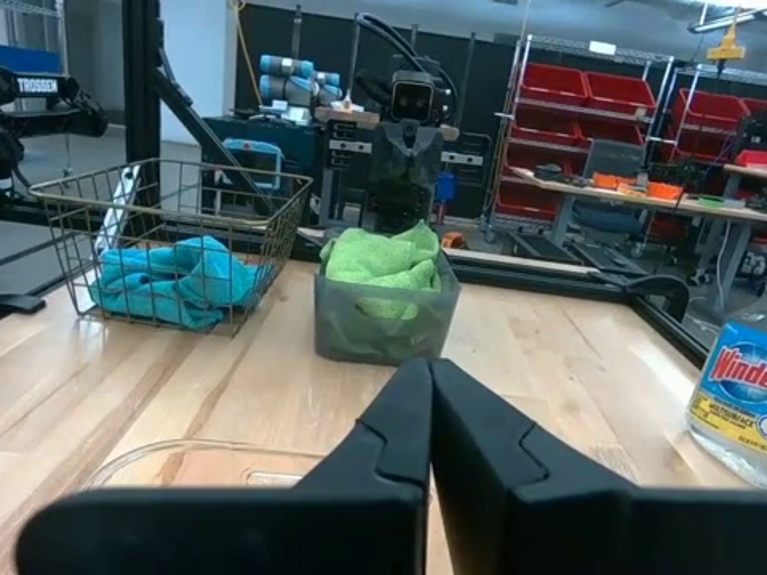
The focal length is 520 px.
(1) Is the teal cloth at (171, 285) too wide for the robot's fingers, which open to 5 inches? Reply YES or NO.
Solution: NO.
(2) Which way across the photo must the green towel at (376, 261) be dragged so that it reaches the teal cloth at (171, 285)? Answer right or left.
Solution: Left.
